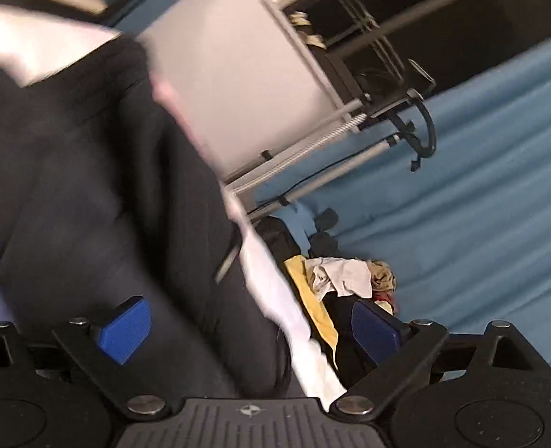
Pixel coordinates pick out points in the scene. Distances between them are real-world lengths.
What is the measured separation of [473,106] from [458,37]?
1.240 feet

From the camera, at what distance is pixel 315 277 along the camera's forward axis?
1.128 meters

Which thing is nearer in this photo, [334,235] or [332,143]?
[332,143]

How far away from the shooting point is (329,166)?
115.8 cm

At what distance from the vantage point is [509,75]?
109.1 cm

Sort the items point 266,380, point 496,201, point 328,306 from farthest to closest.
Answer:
point 496,201, point 328,306, point 266,380

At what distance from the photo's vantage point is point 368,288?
1.256 meters

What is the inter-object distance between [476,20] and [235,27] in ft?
3.630

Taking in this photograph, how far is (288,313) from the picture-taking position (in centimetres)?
49.0

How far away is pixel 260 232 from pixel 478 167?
934 millimetres

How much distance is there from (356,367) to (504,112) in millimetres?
1122

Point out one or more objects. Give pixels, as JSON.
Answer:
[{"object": "dark window", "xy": [420, 4]}]

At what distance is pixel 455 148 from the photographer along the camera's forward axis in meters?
1.277

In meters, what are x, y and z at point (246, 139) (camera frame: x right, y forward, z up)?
(-0.122, 1.486, 0.357)

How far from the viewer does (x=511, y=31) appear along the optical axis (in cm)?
119.2

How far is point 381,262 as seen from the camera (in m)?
1.470

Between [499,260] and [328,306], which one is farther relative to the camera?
[499,260]

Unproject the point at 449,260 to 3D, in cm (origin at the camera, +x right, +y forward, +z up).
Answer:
(76.7, 143.1, -16.2)
